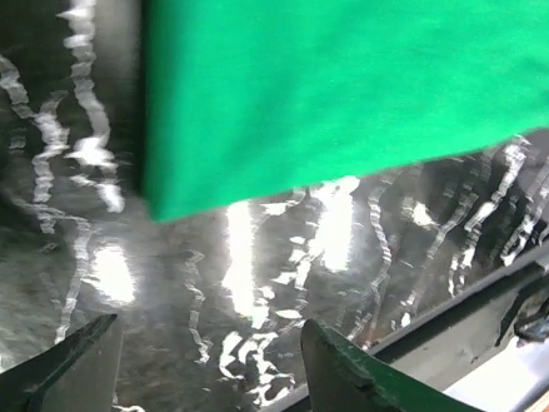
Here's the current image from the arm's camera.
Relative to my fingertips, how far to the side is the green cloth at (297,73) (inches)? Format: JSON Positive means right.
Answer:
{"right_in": 1.0}
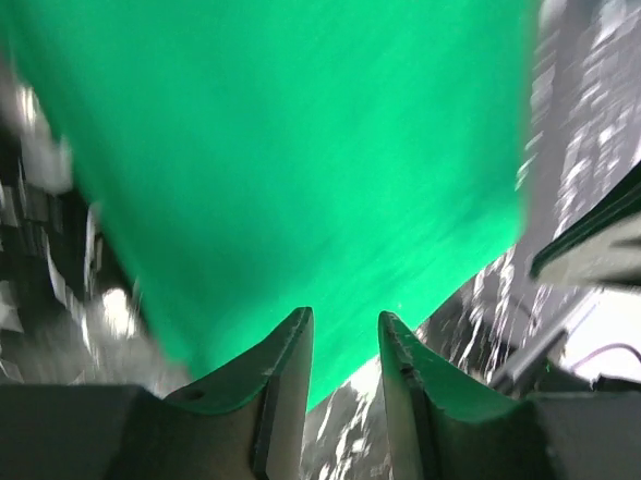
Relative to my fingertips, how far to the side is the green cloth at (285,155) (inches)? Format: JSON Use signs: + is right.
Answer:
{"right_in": -0.9}
